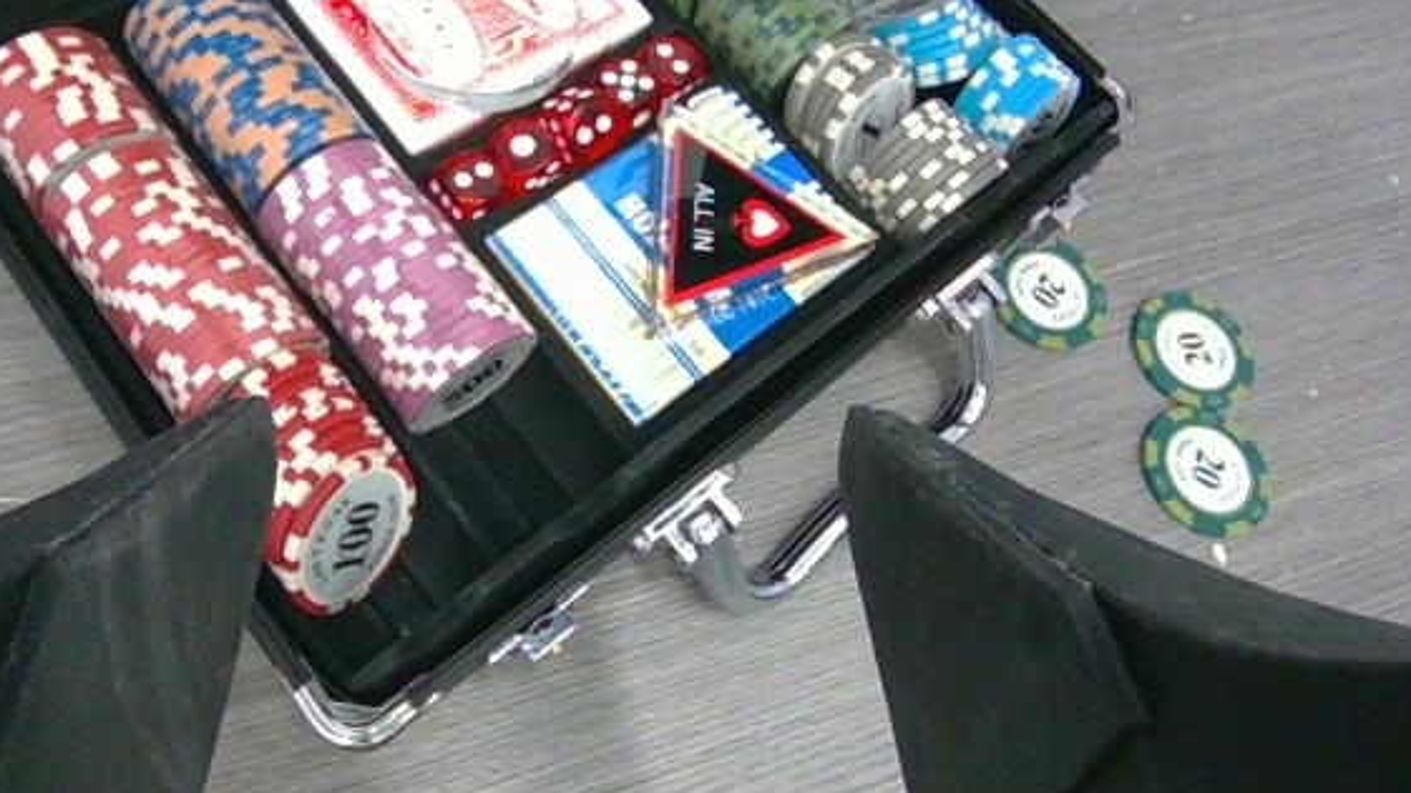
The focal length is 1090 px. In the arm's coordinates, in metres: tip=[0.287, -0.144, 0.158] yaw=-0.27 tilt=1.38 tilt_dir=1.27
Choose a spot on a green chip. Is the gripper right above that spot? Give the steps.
Green chip: pixel (1206, 474)
Spot straight below the gripper: (490, 610)
Gap right in the picture ≈ 0.214 m
Gap up in the picture ≈ 0.053 m
Picture right, in the arm's axes = (cos(yaw), sin(yaw)) = (cos(-0.27), sin(-0.27)) = (0.964, -0.267)
Picture up, in the arm's axes = (-sin(yaw), cos(yaw)) = (0.267, 0.964)
Move = gap right × picture right + gap up × picture up = 0.214 × (0.964, -0.267) + 0.053 × (0.267, 0.964) = (0.220, -0.006) m
New position = tip + move = (0.287, -0.144) + (0.220, -0.006) = (0.507, -0.150) m
Distance to move = √(0.220² + (-0.006)²) = 0.220 m
Lined up (within 0.02 m)? 0.220 ≥ 0.02, so no
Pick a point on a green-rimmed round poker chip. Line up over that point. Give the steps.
Green-rimmed round poker chip: pixel (1050, 310)
Spot straight below the gripper: (490, 610)
Gap right in the picture ≈ 0.174 m
Gap up in the picture ≈ 0.104 m
Picture right, in the arm's axes = (cos(yaw), sin(yaw)) = (cos(-0.27), sin(-0.27)) = (0.964, -0.267)
Picture up, in the arm's axes = (-sin(yaw), cos(yaw)) = (0.267, 0.964)
Move = gap right × picture right + gap up × picture up = 0.174 × (0.964, -0.267) + 0.104 × (0.267, 0.964) = (0.196, 0.054) m
New position = tip + move = (0.287, -0.144) + (0.196, 0.054) = (0.483, -0.090) m
Distance to move = √(0.196² + 0.054²) = 0.203 m
Lined up before moving (within 0.02 m)? 0.203 ≥ 0.02, so no
